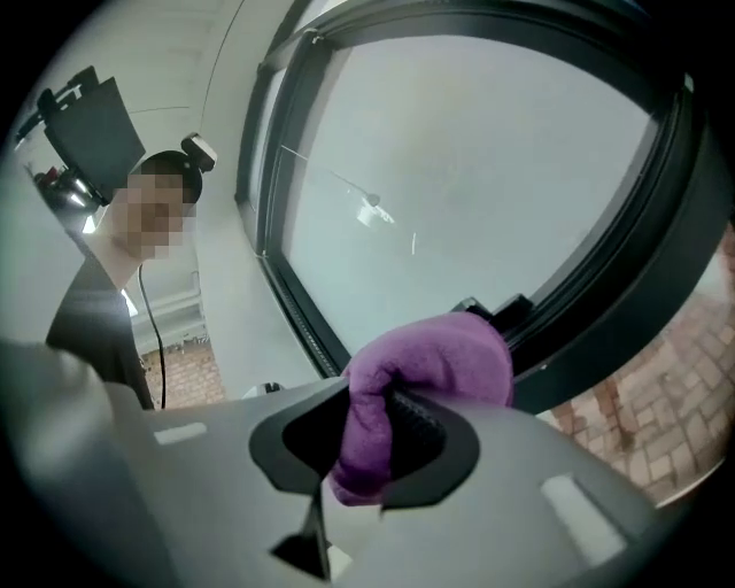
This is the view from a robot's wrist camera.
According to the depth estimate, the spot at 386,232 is 0.354 m from the camera.
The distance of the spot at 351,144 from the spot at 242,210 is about 1.120 m.
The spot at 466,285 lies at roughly 0.270 m from the camera.
